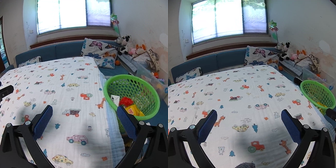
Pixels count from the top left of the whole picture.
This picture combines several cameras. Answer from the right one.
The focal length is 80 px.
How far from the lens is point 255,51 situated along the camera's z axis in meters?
1.201

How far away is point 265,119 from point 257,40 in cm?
205.0

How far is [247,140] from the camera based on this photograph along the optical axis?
0.183m

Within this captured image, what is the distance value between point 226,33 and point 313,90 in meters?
2.074

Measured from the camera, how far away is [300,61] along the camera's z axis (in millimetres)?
992

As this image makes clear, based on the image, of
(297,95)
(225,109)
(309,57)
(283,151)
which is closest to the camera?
(283,151)

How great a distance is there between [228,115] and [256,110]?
0.330 feet

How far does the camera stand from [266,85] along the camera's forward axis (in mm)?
412

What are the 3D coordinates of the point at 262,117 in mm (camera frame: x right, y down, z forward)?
(37, 112, 250)

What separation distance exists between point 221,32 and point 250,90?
194.8 cm

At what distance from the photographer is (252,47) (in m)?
1.220

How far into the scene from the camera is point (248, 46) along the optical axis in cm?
122.1

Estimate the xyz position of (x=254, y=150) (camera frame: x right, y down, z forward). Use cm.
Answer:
(0.8, 17.3, 15.7)

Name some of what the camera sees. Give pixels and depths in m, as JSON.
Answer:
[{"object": "blue sofa", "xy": [217, 62], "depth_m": 1.200}, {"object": "patterned tablecloth", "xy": [242, 98], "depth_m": 0.332}]

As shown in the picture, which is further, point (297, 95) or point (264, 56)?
point (264, 56)

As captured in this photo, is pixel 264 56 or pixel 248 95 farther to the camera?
pixel 264 56

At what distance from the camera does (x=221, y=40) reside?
5.297 feet

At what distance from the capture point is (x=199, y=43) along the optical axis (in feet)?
4.835
